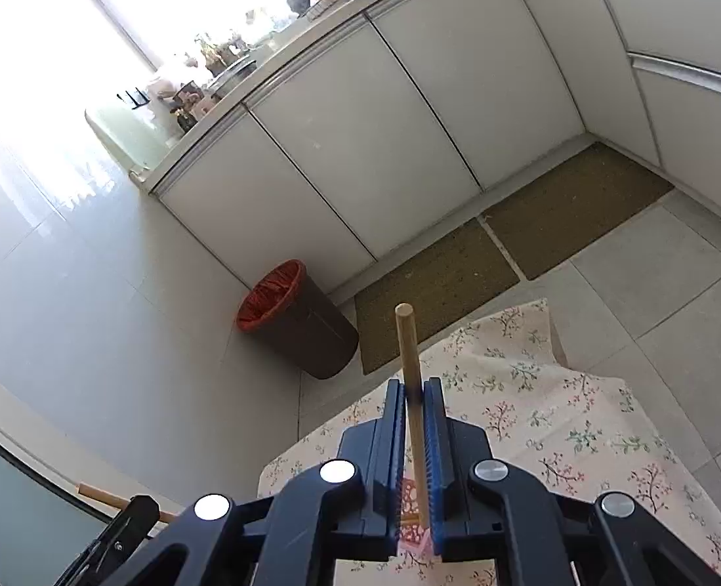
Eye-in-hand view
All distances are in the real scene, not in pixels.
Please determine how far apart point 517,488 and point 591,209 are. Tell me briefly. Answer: ~1105 mm
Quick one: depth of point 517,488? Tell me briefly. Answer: The camera is 70 mm from point 517,488.
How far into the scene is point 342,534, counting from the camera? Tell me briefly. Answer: Its depth is about 68 mm.
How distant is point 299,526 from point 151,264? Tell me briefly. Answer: 1081 mm
